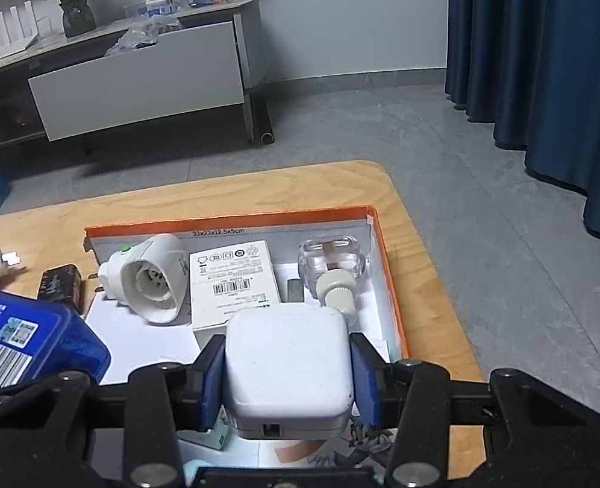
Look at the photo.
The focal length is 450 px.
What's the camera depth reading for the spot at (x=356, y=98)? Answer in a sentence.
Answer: I'd say 1.53 metres.
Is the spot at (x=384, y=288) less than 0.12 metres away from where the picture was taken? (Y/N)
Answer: N
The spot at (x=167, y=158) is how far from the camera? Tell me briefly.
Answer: Looks like 1.31 metres.
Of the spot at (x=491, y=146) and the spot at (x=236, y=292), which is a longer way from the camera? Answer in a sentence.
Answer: The more distant is the spot at (x=491, y=146).
